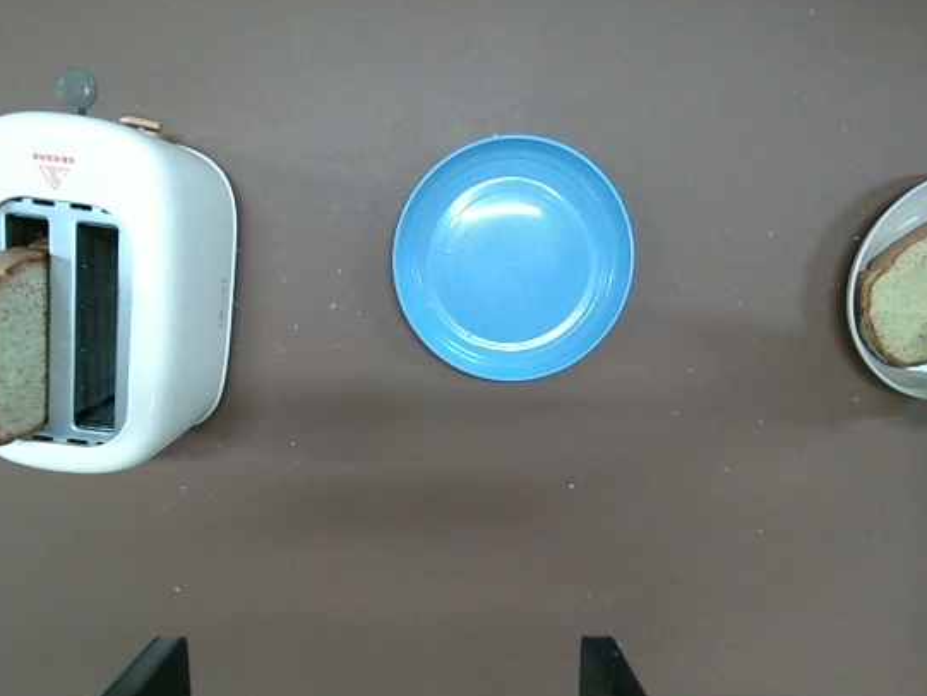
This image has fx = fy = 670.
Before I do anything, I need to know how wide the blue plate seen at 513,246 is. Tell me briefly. Around 19.7 cm across.
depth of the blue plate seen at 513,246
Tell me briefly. Close to 55.7 cm.
